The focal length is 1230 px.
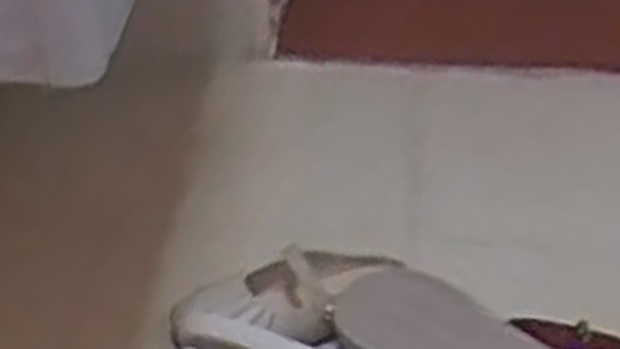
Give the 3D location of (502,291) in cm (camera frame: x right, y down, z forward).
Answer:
(19.8, 12.2, 129.9)

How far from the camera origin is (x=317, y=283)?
109.3 cm

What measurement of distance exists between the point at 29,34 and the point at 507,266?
66.3 cm

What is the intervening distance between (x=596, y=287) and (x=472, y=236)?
0.15 meters

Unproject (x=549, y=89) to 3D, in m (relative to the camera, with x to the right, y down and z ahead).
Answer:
(0.256, -0.090, 1.380)

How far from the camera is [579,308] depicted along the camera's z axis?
133.2 cm

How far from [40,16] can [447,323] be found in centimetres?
44.1

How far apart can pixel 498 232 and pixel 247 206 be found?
0.832 feet

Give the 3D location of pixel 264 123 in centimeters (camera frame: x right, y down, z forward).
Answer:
(-4.8, -5.4, 131.5)

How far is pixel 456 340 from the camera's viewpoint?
1017 mm

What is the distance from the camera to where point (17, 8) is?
0.74m

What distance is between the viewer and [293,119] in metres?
1.33

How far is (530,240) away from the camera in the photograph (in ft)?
4.13

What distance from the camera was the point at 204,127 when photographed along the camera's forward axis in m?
1.24

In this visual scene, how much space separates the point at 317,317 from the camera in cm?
106.3

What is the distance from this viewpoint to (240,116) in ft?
4.24
